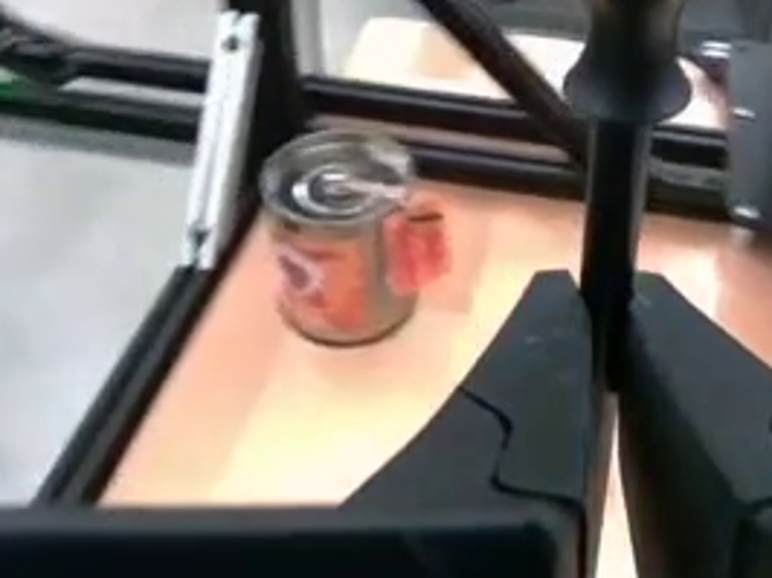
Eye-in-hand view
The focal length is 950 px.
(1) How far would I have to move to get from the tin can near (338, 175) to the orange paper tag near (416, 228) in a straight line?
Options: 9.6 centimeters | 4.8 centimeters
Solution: 4.8 centimeters
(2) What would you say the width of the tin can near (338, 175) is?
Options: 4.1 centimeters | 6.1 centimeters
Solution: 6.1 centimeters
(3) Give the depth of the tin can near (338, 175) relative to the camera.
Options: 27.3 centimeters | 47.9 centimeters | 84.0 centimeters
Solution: 47.9 centimeters
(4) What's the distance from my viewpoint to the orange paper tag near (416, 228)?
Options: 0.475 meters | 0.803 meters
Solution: 0.475 meters
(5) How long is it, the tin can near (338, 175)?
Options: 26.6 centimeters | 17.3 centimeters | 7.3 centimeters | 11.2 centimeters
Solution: 11.2 centimeters
